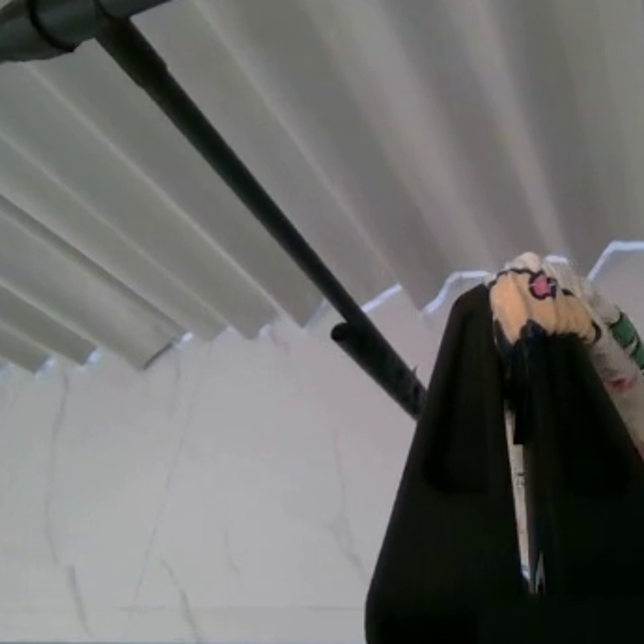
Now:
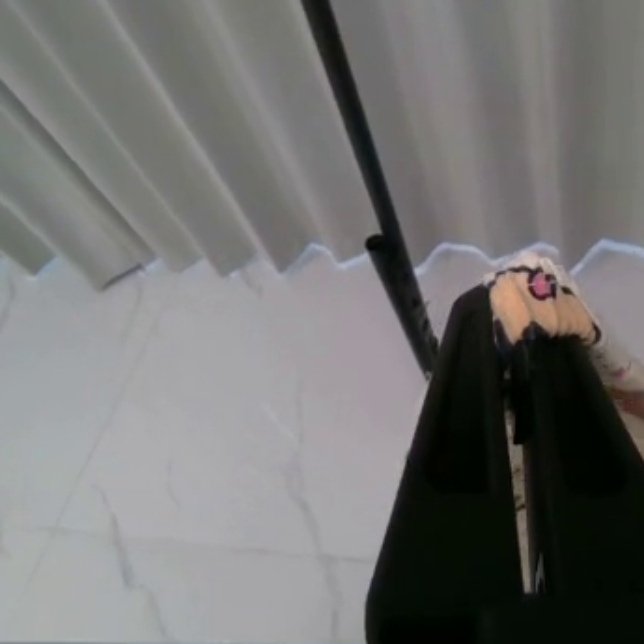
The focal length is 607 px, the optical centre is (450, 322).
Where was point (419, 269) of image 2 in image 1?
[431, 306]
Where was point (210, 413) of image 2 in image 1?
[256, 477]
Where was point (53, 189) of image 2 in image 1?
[80, 287]
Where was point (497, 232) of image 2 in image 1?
[501, 250]
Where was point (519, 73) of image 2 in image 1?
[487, 100]
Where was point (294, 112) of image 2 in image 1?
[278, 179]
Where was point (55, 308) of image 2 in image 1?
[105, 394]
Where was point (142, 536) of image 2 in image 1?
[210, 607]
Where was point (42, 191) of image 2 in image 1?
[71, 290]
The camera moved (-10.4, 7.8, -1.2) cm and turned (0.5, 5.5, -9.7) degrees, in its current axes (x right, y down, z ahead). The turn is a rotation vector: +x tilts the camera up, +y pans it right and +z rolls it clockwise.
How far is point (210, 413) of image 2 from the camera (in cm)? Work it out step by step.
In image 1: (256, 477)
Lens distortion: small
Without the rotation = (256, 477) rotated by (-0.5, -5.5, 9.7) degrees = (164, 447)
Parallax in x = 164 - 210 = -46 px
Pixels from centre = 164 - 450 = -286 px
Depth = (focal length * move right - pixels from centre * move ahead) / parallax = (607 * (-10.4) - (-286) * (-1.2)) / (-46) = (-6312.8 - 343.2) / (-46) = -6656 / (-46) = 144.7 cm
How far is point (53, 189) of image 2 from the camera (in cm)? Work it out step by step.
In image 1: (80, 287)
Lens distortion: too large to triangulate
Depth ~ 154.0 cm
